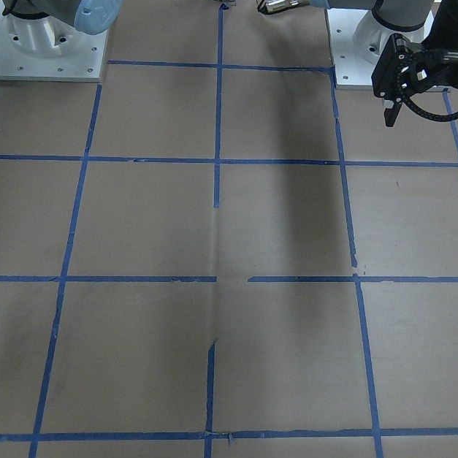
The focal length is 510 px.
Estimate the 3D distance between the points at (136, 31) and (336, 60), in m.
0.451
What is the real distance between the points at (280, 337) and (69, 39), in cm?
74.6
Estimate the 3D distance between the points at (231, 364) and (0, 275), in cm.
40.7
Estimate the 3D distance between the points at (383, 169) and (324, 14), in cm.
42.5
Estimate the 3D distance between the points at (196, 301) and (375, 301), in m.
0.294
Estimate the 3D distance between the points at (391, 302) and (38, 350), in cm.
56.6
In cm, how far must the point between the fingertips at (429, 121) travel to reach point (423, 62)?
9.4
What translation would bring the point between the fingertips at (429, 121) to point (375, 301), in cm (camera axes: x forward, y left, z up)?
28.7, -0.8, -25.2
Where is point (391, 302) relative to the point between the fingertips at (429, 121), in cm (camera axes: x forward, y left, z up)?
28.6, -3.6, -25.3
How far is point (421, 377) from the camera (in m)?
0.789
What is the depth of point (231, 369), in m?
0.777
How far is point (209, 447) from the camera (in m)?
0.725
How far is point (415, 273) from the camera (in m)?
0.873
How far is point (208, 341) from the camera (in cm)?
79.8
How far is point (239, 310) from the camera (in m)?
0.829
